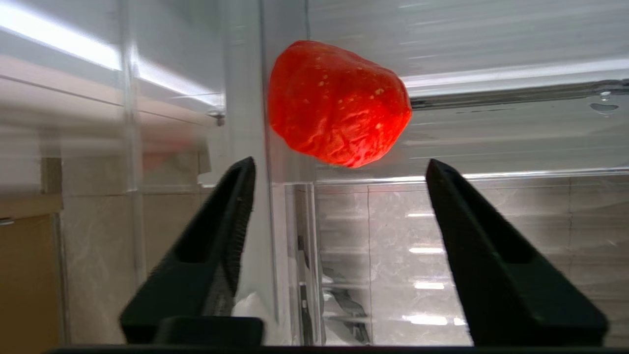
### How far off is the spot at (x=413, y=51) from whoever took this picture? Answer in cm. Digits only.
24.0

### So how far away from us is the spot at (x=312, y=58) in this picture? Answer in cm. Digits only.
15.4

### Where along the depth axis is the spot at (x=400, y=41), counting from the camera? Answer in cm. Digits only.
23.5

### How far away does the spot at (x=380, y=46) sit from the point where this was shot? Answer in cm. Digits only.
24.0

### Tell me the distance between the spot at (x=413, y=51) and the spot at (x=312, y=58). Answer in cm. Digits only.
11.9

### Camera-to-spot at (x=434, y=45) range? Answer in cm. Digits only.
23.5

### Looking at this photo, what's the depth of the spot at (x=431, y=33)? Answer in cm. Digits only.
22.8

